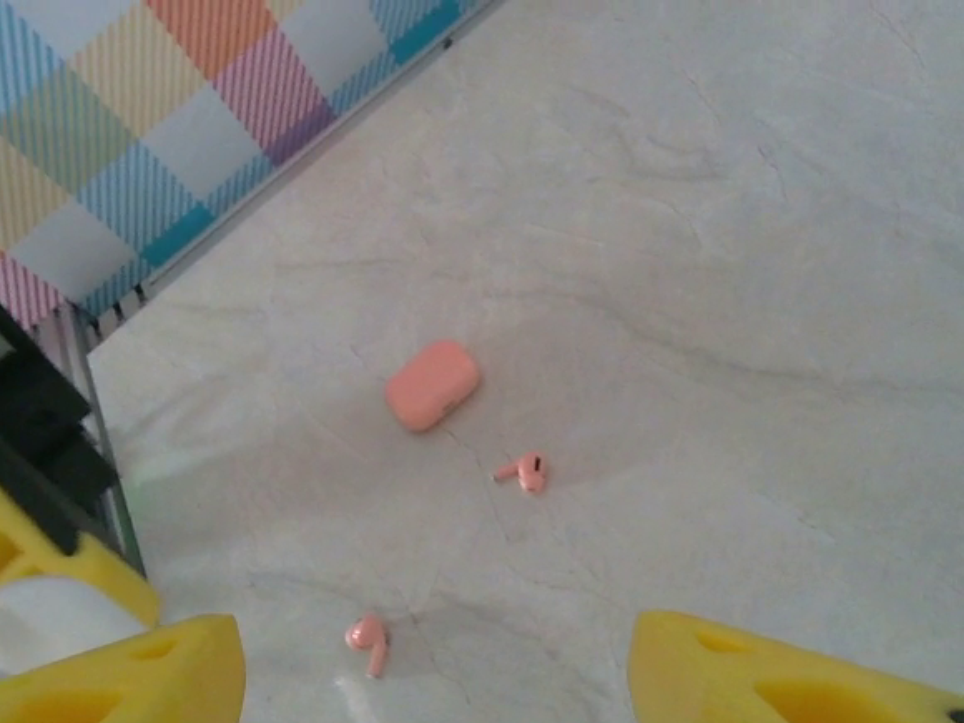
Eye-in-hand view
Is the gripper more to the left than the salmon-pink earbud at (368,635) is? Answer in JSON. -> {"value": false}
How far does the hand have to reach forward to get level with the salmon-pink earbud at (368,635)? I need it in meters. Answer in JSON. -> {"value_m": 0.192}
